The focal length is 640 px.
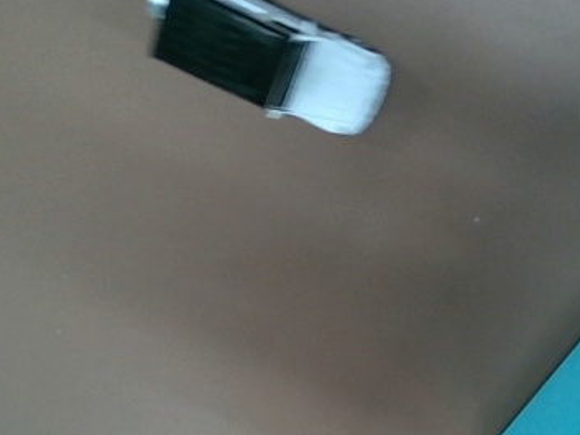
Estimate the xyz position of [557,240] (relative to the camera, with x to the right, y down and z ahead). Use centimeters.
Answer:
(17.1, 1.4, 39.3)

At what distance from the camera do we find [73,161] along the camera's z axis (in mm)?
448

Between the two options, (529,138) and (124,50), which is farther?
(124,50)

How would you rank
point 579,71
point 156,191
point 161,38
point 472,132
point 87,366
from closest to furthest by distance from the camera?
point 161,38 → point 579,71 → point 472,132 → point 156,191 → point 87,366

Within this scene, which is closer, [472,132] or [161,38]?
[161,38]

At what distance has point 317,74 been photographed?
35.4 centimetres

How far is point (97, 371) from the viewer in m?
0.517

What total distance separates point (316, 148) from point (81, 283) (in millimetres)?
211

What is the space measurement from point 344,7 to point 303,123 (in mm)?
73

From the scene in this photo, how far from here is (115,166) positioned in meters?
0.443

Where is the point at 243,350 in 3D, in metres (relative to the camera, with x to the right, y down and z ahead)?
(-0.034, 0.100, 0.478)

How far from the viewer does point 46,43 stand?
42.0 centimetres

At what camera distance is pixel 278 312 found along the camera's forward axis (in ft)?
1.503

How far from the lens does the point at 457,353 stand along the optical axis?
0.439 metres

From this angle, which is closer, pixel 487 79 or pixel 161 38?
pixel 161 38

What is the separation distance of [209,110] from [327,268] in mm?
129

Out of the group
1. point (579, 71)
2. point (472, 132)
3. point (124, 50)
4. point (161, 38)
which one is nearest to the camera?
point (161, 38)

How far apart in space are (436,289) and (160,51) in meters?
0.229

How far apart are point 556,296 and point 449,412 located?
0.123m

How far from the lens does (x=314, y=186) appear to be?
1.363ft

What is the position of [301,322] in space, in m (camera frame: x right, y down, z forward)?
(0.009, 0.076, 0.458)

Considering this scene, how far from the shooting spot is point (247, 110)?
0.407 meters

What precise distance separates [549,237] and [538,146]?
6.0 centimetres
